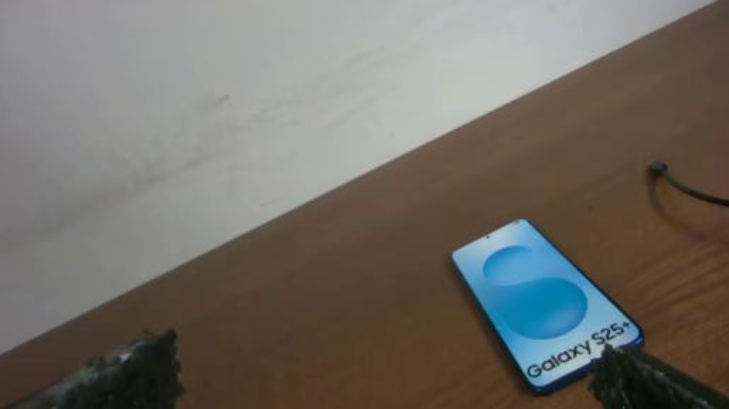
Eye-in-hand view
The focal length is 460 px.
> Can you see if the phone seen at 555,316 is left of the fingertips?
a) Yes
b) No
b
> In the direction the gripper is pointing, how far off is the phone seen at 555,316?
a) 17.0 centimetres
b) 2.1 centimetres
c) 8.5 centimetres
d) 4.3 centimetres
a
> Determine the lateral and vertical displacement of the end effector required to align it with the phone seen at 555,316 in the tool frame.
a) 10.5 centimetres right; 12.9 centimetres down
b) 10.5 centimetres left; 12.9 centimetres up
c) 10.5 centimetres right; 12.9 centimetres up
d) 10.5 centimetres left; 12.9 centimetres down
a
